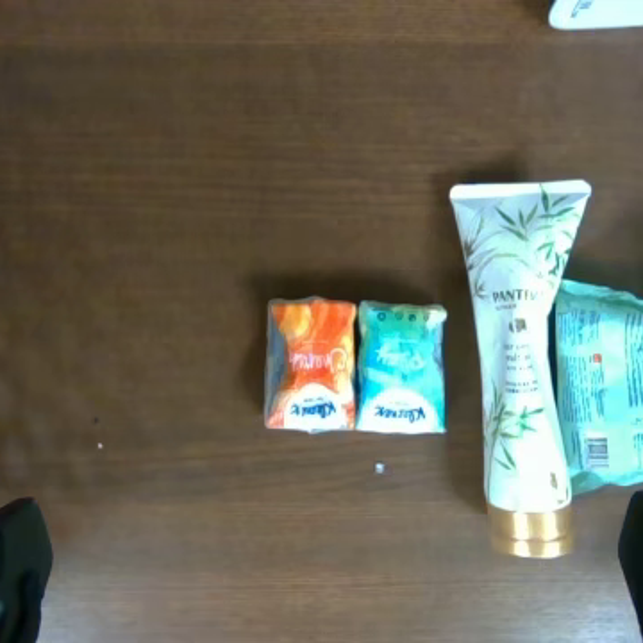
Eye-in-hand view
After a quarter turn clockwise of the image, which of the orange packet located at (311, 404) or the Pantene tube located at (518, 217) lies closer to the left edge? The orange packet.
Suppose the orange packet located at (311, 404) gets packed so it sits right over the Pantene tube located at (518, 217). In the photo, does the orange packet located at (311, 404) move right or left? Right.
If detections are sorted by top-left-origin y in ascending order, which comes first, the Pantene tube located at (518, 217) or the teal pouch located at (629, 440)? The Pantene tube.
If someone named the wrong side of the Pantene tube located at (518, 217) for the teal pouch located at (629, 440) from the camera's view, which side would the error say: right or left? Left.
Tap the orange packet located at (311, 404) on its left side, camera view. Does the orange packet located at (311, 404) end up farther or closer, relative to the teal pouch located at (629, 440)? Closer.
